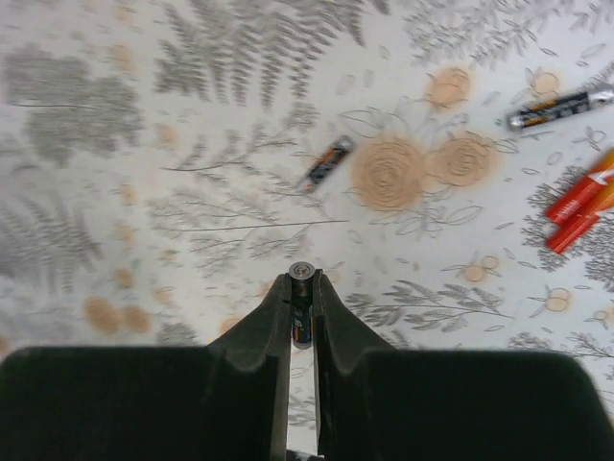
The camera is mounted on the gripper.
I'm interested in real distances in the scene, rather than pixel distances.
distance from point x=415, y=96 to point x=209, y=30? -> approx 0.130 m
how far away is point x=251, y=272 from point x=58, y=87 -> About 0.198 m apart.
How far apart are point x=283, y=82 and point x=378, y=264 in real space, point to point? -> About 0.126 m.
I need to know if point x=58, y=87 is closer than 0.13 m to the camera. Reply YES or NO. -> NO
